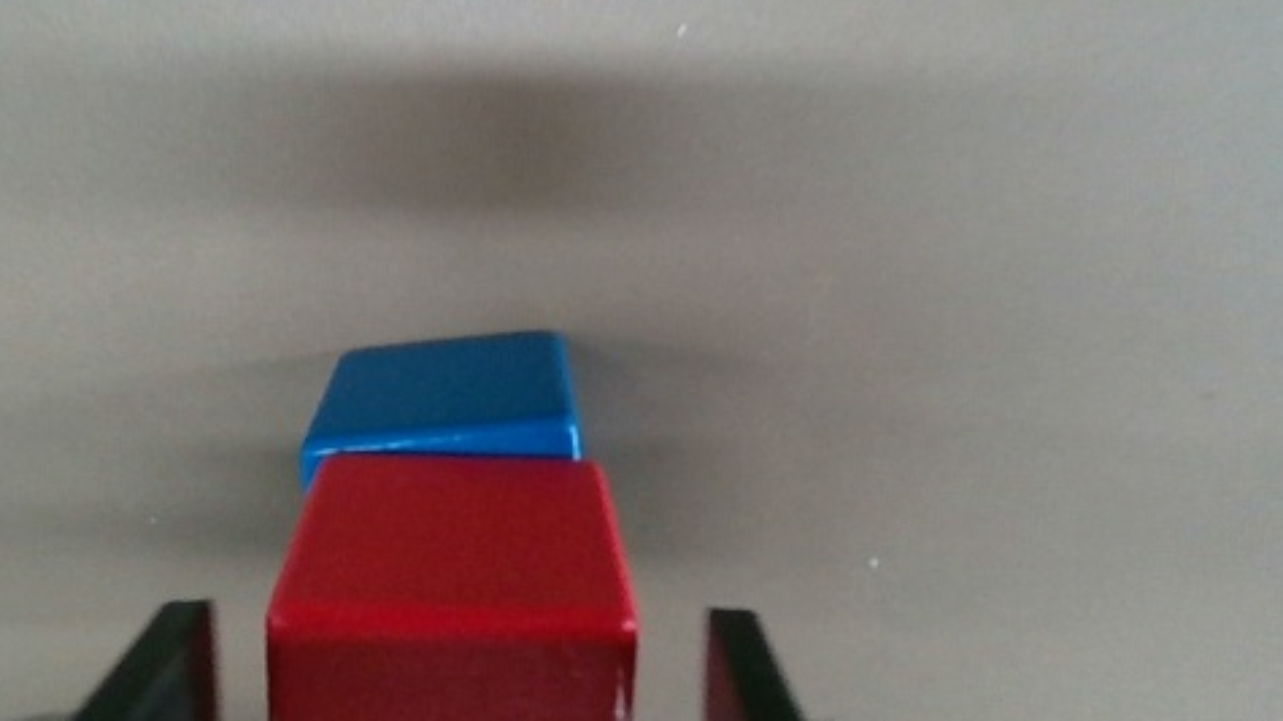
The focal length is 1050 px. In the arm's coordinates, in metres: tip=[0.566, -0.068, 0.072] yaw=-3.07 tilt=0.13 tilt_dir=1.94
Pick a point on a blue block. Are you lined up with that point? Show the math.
Blue block: at (447, 403)
Going straight down, the gripper lands at: (467, 649)
Gap right in the picture ≈ -0.003 m
Gap up in the picture ≈ 0.026 m
Picture right, in the arm's axes = (cos(yaw), sin(yaw)) = (cos(-3.07), sin(-3.07)) = (-0.997, -0.072)
Picture up, in the arm's axes = (-sin(yaw), cos(yaw)) = (0.072, -0.997)
Move = gap right · picture right + gap up · picture up = -0.003 · (-0.997, -0.072) + 0.026 · (0.072, -0.997) = (0.005, -0.026) m
Goal = tip + move = (0.566, -0.068) + (0.005, -0.026) = (0.571, -0.094) m
Distance to move = √(0.005² + (-0.026)²) = 0.026 m
Lined up (within 0.02 m)? 0.026 ≥ 0.02, so no
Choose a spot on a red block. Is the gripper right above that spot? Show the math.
Red block: at (452, 714)
Going straight down, the gripper lands at: (467, 649)
Gap right in the picture ≈ 0.000 m
Gap up in the picture ≈ 0.007 m (measured parallel to the ground, though from here the point appears below the landing spot)
Picture right, in the arm's axes = (cos(yaw), sin(yaw)) = (cos(-3.07), sin(-3.07)) = (-0.997, -0.072)
Picture up, in the arm's axes = (-sin(yaw), cos(yaw)) = (0.072, -0.997)
Move = gap right · picture right + gap up · picture up = 0.000 · (-0.997, -0.072) + 0.007 · (0.072, -0.997) = (0.001, -0.007) m
Goal = tip + move = (0.566, -0.068) + (0.001, -0.007) = (0.567, -0.075) m
Distance to move = √(0.001² + (-0.007)²) = 0.007 m
Lined up (within 0.02 m)? 0.007 < 0.02, so yes
